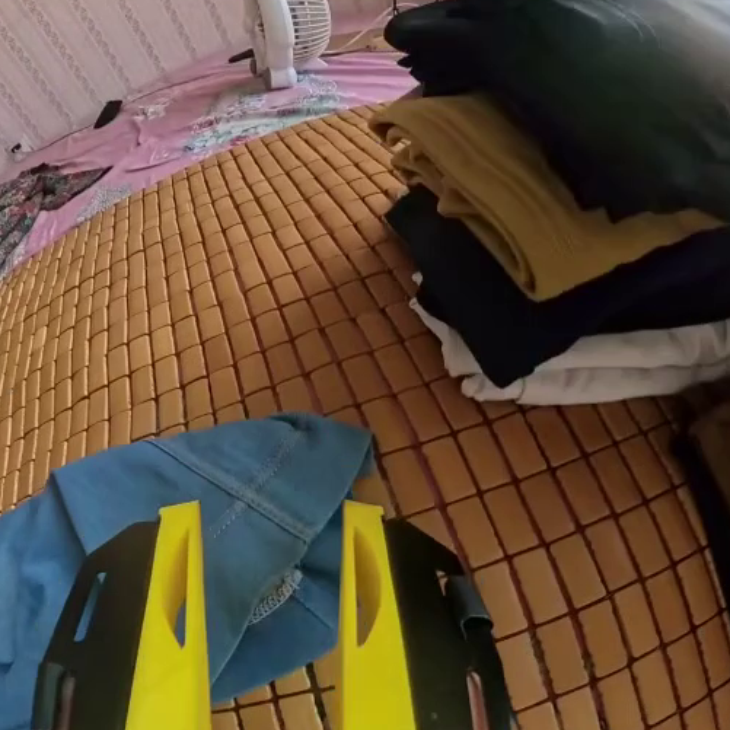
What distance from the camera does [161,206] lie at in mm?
522

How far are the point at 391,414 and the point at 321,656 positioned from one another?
15.3 cm

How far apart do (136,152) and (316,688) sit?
0.932 meters

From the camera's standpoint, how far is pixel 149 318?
0.374m

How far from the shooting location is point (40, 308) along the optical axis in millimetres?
441

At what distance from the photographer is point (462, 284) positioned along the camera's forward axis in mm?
234

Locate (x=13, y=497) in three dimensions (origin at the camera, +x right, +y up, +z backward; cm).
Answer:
(-31.8, -9.8, -26.8)

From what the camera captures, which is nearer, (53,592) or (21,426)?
(53,592)

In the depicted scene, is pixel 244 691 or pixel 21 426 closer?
pixel 244 691

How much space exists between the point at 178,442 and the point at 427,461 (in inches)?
6.64

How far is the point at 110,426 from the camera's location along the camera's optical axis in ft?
0.982

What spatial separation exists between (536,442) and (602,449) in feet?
0.144

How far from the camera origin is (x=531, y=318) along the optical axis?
203 mm

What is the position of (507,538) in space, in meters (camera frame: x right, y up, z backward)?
(0.084, -0.090, -0.211)

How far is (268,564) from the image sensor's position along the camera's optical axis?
0.662 feet

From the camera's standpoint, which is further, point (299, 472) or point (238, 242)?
point (238, 242)

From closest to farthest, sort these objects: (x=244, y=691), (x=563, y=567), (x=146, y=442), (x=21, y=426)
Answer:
(x=244, y=691) → (x=563, y=567) → (x=146, y=442) → (x=21, y=426)

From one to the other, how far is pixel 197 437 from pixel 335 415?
97 millimetres

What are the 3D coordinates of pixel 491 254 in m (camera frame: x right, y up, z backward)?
(0.070, 0.063, -0.227)

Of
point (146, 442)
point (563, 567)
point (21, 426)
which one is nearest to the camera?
point (563, 567)

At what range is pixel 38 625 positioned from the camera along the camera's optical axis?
0.188 m

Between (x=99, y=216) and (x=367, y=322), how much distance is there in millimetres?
525

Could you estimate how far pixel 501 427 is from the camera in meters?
0.253
